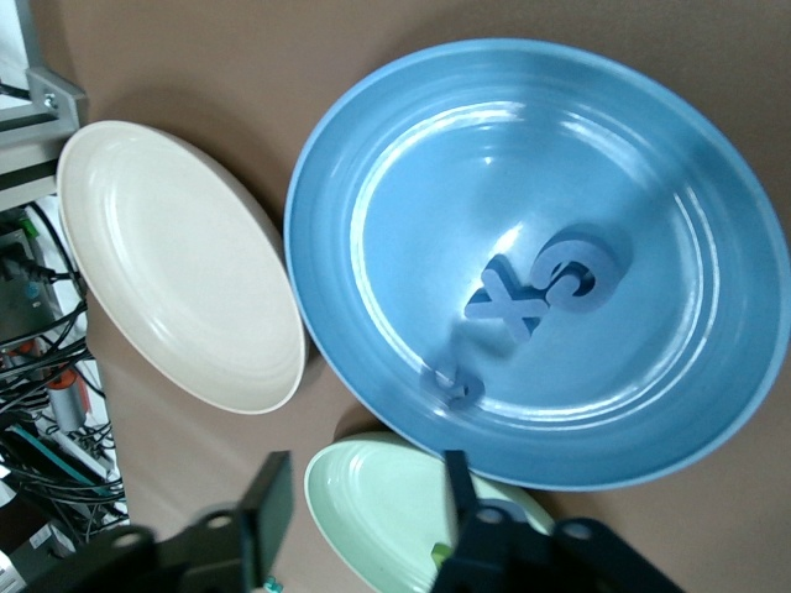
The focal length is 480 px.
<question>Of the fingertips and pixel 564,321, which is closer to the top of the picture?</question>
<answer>Pixel 564,321 is nearer the top of the picture than the fingertips.</answer>
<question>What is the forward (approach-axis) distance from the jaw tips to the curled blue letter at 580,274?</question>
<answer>24 millimetres in the pointing direction.</answer>
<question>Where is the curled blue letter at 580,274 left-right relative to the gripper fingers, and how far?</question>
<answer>Best guess: 80 millimetres to the right.</answer>
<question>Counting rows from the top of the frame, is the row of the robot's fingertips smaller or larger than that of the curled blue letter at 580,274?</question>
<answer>The row number is larger for the robot's fingertips.</answer>
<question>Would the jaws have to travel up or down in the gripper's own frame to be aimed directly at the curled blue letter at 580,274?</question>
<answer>Go up.</answer>
